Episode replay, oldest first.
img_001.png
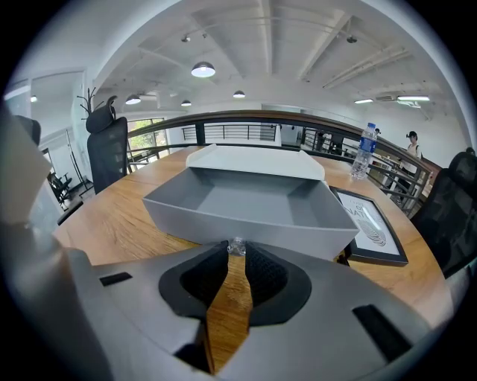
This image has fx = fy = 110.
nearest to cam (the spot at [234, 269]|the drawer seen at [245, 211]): the spot at [234, 269]
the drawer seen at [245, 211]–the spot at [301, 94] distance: 245.0 in
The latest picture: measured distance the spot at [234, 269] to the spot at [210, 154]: 8.7 in
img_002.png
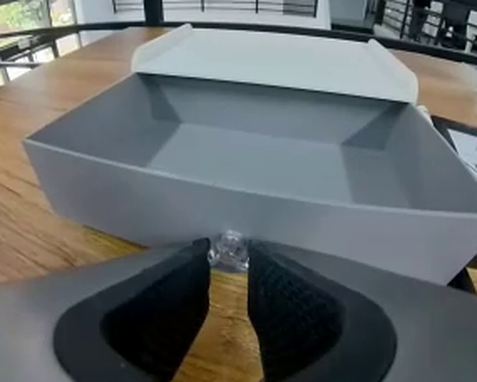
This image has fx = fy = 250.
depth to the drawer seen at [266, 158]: 8.0 in
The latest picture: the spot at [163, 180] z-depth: 4.6 in
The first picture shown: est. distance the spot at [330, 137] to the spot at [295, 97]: 100.3 in
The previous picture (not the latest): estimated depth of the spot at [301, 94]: 149.1 in
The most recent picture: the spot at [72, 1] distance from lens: 164.2 in
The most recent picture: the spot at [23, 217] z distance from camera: 6.4 in
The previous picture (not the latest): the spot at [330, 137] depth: 123.9 in
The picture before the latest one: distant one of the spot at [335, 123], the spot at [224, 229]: the spot at [335, 123]
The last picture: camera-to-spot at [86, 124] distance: 6.1 in
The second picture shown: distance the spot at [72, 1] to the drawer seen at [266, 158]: 279.3 in
